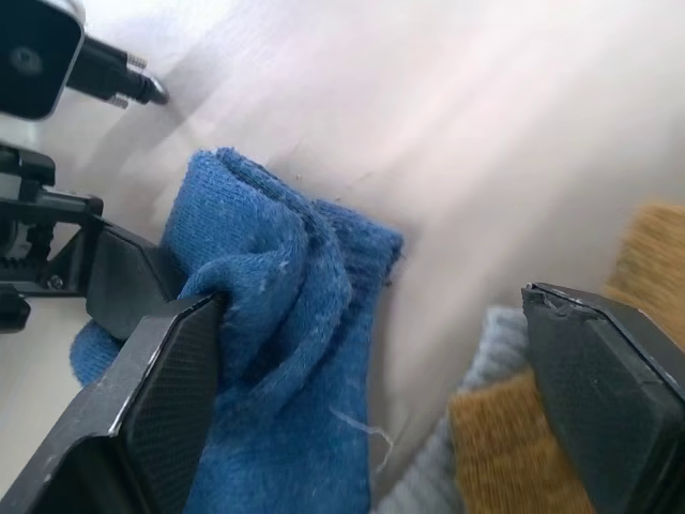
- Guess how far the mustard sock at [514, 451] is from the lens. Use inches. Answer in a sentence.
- In camera coordinates, the mustard sock at [514, 451] has a depth of 3.4 in.
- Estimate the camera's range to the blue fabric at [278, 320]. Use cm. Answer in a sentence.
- From where the picture was taken, the blue fabric at [278, 320] is about 9.9 cm away.
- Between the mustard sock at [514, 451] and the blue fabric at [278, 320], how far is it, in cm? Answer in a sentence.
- A straight line from the blue fabric at [278, 320] to the mustard sock at [514, 451] would be 5.7 cm long.
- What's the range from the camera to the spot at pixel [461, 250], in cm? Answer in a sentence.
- The spot at pixel [461, 250] has a depth from the camera of 11.8 cm.
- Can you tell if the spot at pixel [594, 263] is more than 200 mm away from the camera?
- no
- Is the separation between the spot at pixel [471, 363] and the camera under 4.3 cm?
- no
